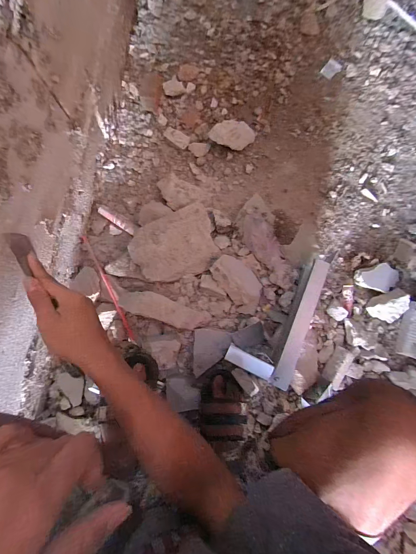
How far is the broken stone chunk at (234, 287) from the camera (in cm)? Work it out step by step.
Endpoints: (218, 257), (257, 306)
Physical size ≈ 14.5 cm
Size in pixels = √((257 − 218)² + (306 − 257)²) = 63 px
Focal length ≈ 270 px
Distance from the camera = focal length × physical size ÷ size in pixels = 270 × 14.5 ÷ 63 = 62.1 cm
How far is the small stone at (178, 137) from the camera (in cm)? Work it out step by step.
Endpoints: (164, 130), (188, 145)
Physical size ≈ 7.0 cm
Size in pixels = √((188 − 164)² + (145 − 130)²) = 28 px
Distance from the camera = focal length × physical size ÷ size in pixels = 270 × 7.0 ÷ 28 = 67.5 cm
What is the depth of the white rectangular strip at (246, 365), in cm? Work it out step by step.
Endpoints: (227, 351), (271, 375)
Physical size ≈ 10.8 cm
Size in pixels = √((271 − 227)² + (375 − 351)²) = 50 px
Distance from the camera = focal length × physical size ÷ size in pixels = 270 × 10.8 ÷ 50 = 58.3 cm
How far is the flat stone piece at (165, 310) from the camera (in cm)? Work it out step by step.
Endpoints: (120, 296), (208, 324)
Physical size ≈ 20.2 cm
Size in pixels = √((208 − 120)² + (324 − 296)²) = 92 px
Distance from the camera = focal length × physical size ÷ size in pixels = 270 × 20.2 ÷ 92 = 59.3 cm
